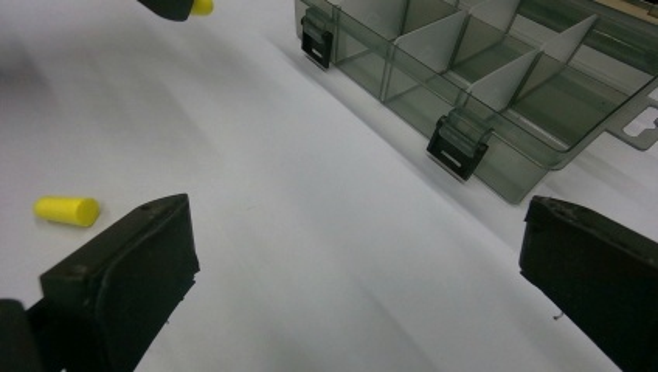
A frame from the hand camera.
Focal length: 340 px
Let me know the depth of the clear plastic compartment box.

19.1 centimetres or so.

